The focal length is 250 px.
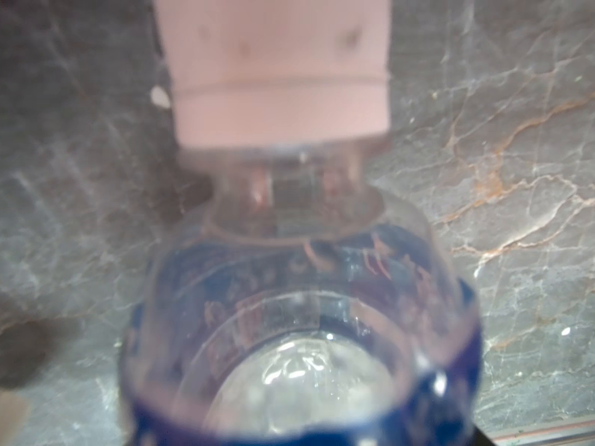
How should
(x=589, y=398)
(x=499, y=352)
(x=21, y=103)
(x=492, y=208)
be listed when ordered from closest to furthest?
(x=21, y=103) < (x=492, y=208) < (x=499, y=352) < (x=589, y=398)

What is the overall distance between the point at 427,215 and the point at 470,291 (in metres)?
0.04

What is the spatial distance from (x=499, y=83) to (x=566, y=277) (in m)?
0.09

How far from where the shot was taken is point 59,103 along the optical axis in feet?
0.21

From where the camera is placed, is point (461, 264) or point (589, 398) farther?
point (589, 398)

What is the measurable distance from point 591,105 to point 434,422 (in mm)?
105

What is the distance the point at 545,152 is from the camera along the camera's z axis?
0.08 meters

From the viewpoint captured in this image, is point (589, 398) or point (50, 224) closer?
point (50, 224)

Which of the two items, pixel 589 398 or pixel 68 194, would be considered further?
pixel 589 398

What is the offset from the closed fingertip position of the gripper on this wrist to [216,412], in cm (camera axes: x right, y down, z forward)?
(-2.7, 0.3, -1.8)

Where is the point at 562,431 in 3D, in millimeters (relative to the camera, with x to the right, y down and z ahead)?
(177, 130, 160)

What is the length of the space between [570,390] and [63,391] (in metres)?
0.26

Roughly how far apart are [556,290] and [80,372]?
200 millimetres

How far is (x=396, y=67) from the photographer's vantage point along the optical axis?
0.07 m

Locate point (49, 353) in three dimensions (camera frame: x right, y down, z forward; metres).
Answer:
(-0.087, 0.043, 0.093)

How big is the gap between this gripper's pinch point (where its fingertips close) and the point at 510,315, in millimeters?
97

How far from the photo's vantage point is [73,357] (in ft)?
0.31

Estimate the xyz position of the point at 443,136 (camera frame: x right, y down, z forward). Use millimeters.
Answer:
(46, -25, 76)

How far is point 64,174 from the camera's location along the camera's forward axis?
70 millimetres

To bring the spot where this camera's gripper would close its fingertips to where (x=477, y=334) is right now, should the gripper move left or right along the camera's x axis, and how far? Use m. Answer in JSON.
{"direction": "right", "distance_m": 0.080}

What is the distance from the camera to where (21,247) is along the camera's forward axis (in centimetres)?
7.7

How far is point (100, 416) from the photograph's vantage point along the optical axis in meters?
0.11

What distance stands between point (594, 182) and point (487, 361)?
0.09m

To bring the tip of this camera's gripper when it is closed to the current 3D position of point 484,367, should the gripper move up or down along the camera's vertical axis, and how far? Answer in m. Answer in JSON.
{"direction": "down", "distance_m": 0.019}

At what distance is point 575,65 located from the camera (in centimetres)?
7.1

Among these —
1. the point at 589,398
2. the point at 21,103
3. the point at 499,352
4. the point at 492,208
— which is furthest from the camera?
the point at 589,398

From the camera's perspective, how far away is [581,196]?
9.0cm
